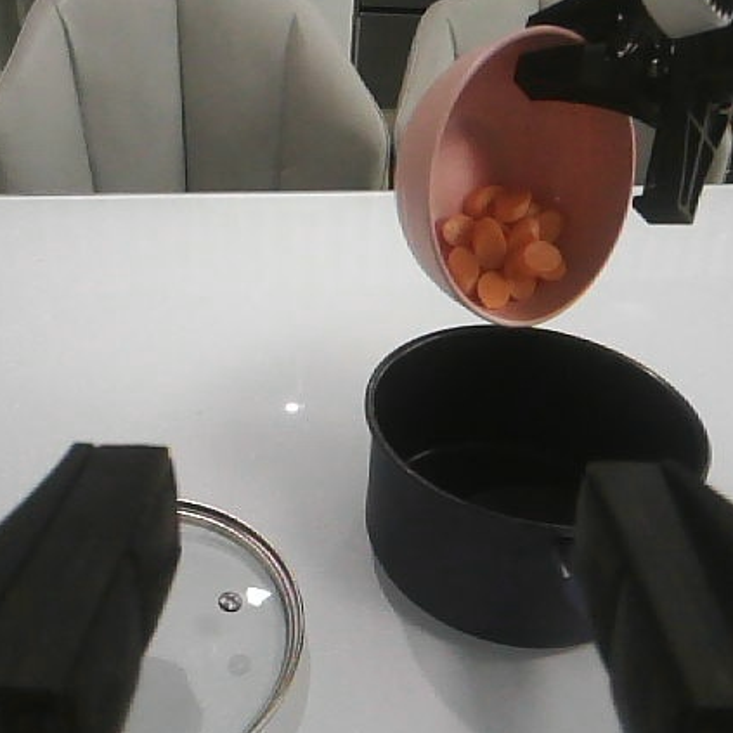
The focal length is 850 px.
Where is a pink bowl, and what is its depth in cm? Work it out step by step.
Position in the image: (477, 134)
Endpoints: (449, 67), (584, 290)
Apparent span = sqrt((584 - 449)^2 + (290 - 67)^2) = 261 px
Physical span: about 12.5 cm
Depth = focal length * physical span / apparent span = 850 * 12.5 / 261 = 40.7 cm
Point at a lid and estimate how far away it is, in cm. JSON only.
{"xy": [224, 654], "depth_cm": 39.7}
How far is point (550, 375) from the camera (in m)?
0.497
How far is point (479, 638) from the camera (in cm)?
41.2
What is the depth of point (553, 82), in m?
0.381
